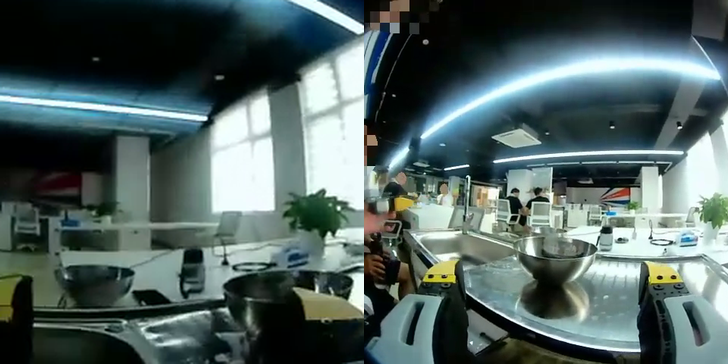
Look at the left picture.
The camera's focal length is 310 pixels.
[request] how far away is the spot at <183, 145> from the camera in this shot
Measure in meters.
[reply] Approx. 6.702 m.
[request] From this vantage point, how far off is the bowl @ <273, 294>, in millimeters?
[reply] Approx. 478 mm.
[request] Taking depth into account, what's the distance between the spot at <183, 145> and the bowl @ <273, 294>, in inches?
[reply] Approx. 248.1 in.
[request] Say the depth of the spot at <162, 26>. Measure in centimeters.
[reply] Approx. 289.2 cm.
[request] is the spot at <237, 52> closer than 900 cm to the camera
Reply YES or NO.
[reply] YES.
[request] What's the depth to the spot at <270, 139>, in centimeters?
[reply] Approx. 438.9 cm.
